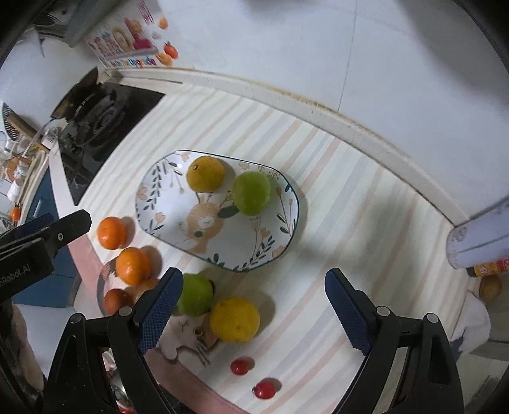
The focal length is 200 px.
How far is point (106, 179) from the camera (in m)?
0.382
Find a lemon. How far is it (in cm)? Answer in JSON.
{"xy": [234, 319], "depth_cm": 20.2}
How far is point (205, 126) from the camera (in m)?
0.372
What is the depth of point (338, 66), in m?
0.198
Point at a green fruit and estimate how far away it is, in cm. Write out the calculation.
Position in the image: (251, 186)
Edge pixels: (251, 171), (251, 215)
Size in pixels = 215 - 171 = 44 px
Physical size ≈ 5.9 cm
Distance from the camera = focal length · physical size / size in pixels = 200 · 5.9 / 44 = 26.8 cm
